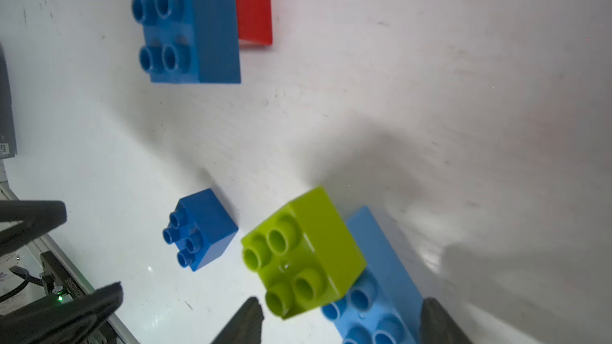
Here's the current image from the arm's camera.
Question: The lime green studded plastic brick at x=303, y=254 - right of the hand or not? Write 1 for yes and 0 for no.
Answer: 0

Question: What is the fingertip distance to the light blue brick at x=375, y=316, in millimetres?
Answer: About 15 millimetres.

